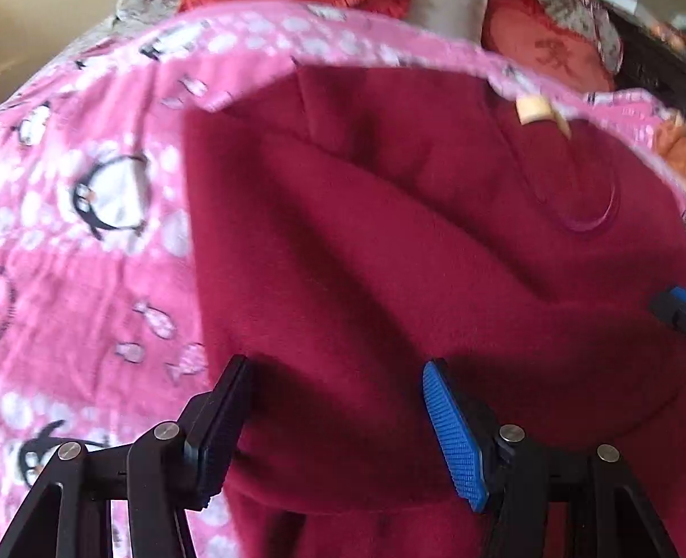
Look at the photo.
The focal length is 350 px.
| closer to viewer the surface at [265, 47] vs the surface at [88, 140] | surface at [88, 140] |
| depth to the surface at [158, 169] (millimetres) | 152 |
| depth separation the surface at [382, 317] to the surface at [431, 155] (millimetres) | 33 |
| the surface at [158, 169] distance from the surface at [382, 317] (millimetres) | 129 |
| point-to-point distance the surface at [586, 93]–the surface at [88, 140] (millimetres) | 874 |
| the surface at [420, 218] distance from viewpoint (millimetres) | 139 |
